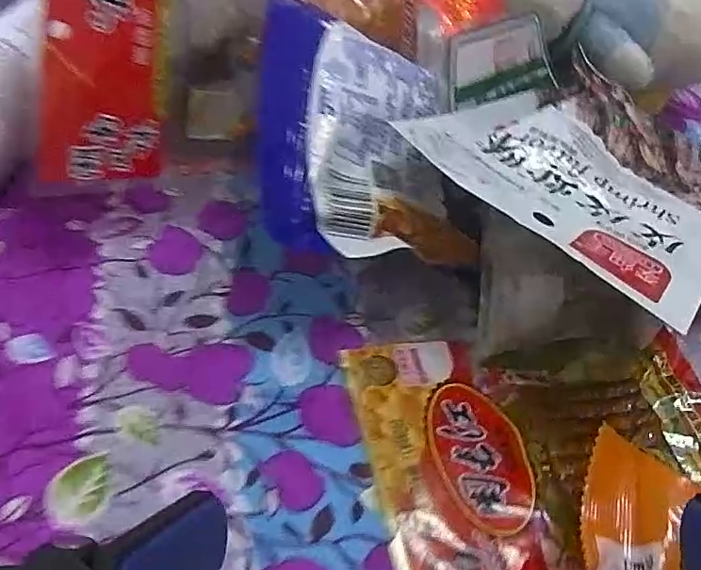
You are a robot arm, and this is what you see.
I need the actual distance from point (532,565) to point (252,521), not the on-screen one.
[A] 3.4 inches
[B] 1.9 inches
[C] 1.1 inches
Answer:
[A] 3.4 inches
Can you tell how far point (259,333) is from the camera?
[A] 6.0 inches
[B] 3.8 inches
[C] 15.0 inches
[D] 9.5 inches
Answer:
[D] 9.5 inches
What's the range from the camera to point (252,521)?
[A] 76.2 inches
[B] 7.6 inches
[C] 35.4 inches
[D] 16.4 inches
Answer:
[B] 7.6 inches
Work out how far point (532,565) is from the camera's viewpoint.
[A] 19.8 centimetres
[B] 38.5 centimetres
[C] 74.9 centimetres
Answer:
[A] 19.8 centimetres
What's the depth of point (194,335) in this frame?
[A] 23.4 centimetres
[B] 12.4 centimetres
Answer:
[A] 23.4 centimetres
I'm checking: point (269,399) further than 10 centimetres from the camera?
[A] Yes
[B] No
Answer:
[A] Yes
